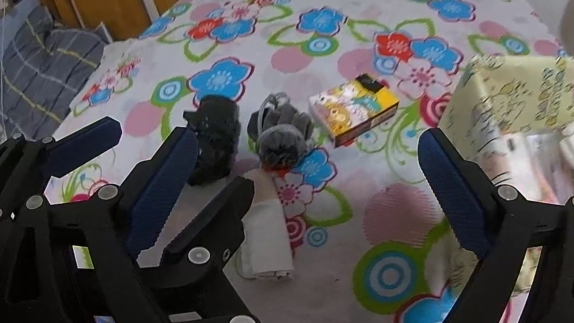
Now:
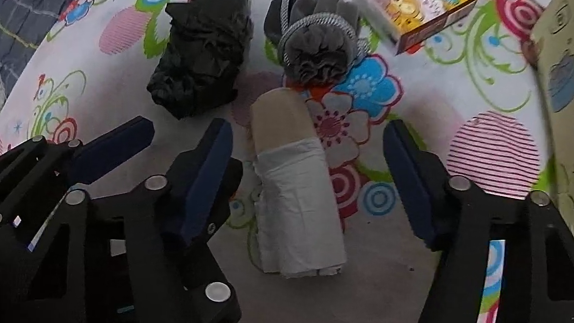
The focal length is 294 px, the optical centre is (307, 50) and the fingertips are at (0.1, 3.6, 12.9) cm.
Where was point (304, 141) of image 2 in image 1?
[270, 200]
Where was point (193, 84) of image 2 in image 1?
[201, 165]
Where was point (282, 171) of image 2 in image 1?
[256, 217]
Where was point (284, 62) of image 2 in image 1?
[259, 153]
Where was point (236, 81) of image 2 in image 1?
[229, 163]
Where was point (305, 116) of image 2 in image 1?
[272, 186]
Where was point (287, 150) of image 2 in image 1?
[259, 205]
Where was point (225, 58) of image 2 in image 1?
[221, 149]
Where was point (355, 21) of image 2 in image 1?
[305, 127]
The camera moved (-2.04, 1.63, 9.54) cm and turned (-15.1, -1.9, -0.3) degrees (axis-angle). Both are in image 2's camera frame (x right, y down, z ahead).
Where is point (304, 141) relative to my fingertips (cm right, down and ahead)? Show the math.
In image 1: (270, 200)
Lens distortion: too large to triangulate
Depth by eye: about 13.2 cm
Right of the camera = (x - centre x) * depth / focal length = (304 - 307) * 13.2 / 294 = -0.1 cm
Down from the camera = (y - centre y) * depth / focal length = (141 - 50) * 13.2 / 294 = 4.1 cm
From the fingertips = (right, down, depth) - fingertips = (-0.1, 4.1, 13.2) - (0.1, 3.6, 12.9) = (-0.2, 0.5, 0.3) cm
Would the fingertips close on that exact spot? yes
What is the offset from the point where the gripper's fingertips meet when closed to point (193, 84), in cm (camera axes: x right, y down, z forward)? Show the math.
In image 1: (201, 165)
Lens distortion: too large to triangulate
Depth by eye: about 14.6 cm
Right of the camera: about -6.0 cm
Down from the camera: about 1.8 cm
From the fingertips = (right, down, depth) - fingertips = (-6.0, 1.8, 14.6) - (0.1, 3.6, 12.9) = (-6.1, -1.8, 1.7) cm
Would the fingertips close on that exact spot? no
